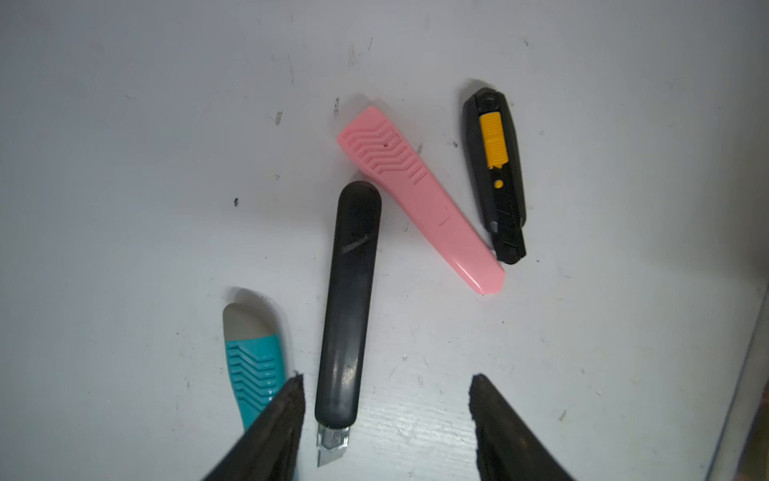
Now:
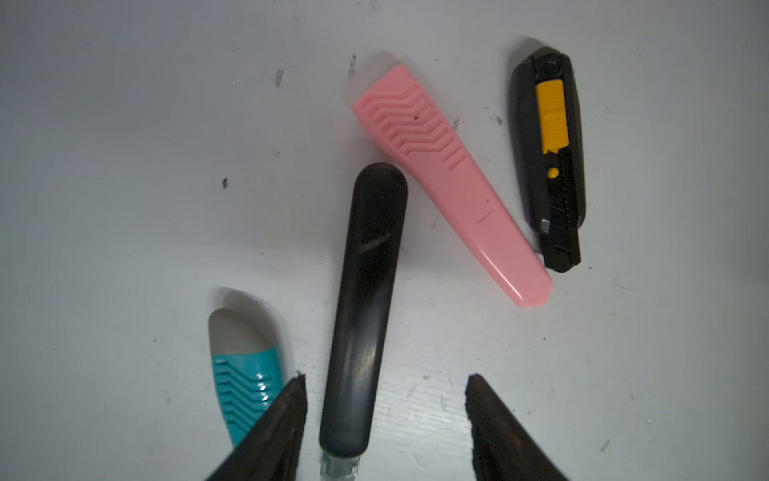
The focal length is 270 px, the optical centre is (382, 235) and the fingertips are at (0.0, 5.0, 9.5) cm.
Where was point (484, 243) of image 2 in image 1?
[445, 242]
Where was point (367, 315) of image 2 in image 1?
[351, 306]
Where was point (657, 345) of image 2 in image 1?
[600, 325]
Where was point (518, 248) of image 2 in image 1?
[474, 246]
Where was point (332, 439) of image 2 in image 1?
[325, 411]
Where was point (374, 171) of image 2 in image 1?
[354, 187]
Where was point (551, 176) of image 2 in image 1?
[497, 186]
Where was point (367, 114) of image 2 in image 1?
[347, 144]
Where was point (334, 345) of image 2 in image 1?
[325, 334]
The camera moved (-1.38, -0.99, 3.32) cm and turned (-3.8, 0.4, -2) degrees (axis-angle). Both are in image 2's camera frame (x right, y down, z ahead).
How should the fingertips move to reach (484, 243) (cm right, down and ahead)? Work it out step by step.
Match in image 1: (445, 242)
Lens distortion: small
Without the rotation = (445, 242) rotated by (3.8, -0.4, 2) degrees = (443, 226)
Shift in x = 443 - 484 = -41 px
Pixels from centre = 443 - 382 = 61 px
Depth = (focal length × move right - pixels from centre × move ahead) / shift = (270 × (-1.38) - 61 × 3.32) / (-41) = (-372.6 - 202.52) / (-41) = -575.12 / (-41) = 14.0 cm
Right of the camera = (x - centre x) × depth / focal length = (484 - 382) × 14.0 / 270 = 5.3 cm
Down from the camera = (y - centre y) × depth / focal length = (243 - 235) × 14.0 / 270 = 0.4 cm
From the fingertips = (right, down, depth) - fingertips = (5.3, 0.4, 14.0) - (0.0, 5.0, 9.5) = (5.3, -4.6, 4.5) cm
Would the fingertips close on that exact spot? no
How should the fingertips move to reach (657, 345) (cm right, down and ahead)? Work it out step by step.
Match in image 1: (600, 325)
Lens distortion: small
Without the rotation = (600, 325) rotated by (3.8, -0.4, 2) degrees = (590, 312)
Shift in x = 590 - 657 = -67 px
Pixels from centre = 590 - 382 = 208 px
Depth = (focal length × move right - pixels from centre × move ahead) / shift = (270 × (-1.38) - 208 × 3.32) / (-67) = (-372.6 - 690.56) / (-67) = -1063.16 / (-67) = 15.9 cm
Right of the camera ≈ 16.2 cm
Down from the camera ≈ 6.0 cm
From the fingertips = (right, down, depth) - fingertips = (16.2, 6.0, 15.9) - (0.0, 5.0, 9.5) = (16.2, 1.0, 6.4) cm
Would the fingertips close on that exact spot? no
